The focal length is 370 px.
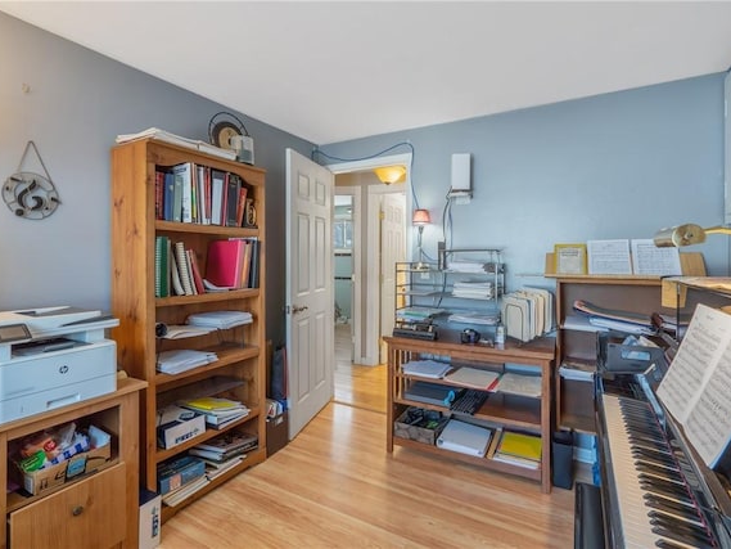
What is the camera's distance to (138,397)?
5.06ft

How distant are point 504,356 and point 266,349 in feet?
4.92

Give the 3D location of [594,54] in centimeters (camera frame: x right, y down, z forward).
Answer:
(107, -103, 172)

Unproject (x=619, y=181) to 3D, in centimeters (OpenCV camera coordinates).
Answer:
(147, -53, 212)

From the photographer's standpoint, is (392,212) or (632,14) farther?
(392,212)

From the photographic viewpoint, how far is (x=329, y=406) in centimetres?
306

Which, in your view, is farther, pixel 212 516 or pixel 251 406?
pixel 251 406

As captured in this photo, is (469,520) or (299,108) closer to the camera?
(469,520)

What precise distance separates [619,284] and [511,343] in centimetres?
69

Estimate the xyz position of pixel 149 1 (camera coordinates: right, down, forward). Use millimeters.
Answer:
(-806, -1019, 1404)

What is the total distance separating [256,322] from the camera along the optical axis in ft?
7.37

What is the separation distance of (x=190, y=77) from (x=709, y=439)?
248 cm

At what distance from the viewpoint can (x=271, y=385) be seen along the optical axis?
256 centimetres

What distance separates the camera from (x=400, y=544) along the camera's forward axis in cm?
160

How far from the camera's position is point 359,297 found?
420cm

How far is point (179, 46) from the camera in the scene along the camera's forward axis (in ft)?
5.59

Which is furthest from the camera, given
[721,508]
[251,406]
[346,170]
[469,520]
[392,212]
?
[392,212]

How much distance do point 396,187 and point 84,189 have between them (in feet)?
9.10

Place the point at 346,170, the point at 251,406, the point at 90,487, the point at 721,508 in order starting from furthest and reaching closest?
the point at 346,170
the point at 251,406
the point at 90,487
the point at 721,508

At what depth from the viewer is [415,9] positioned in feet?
4.66

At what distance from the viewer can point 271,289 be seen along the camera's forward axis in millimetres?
2768

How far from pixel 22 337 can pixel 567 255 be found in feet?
8.07

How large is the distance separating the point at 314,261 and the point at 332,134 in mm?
1010
